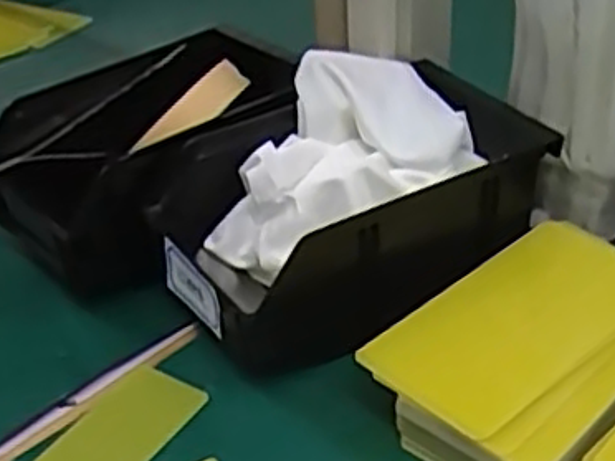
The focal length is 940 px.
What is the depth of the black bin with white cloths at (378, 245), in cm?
45.7
